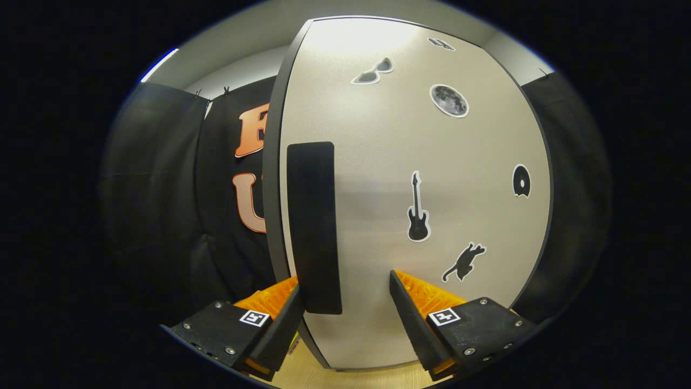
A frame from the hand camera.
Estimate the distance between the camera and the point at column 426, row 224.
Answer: 12.9 centimeters
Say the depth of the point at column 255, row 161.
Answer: 69.3 centimeters
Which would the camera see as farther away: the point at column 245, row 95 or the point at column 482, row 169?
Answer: the point at column 245, row 95
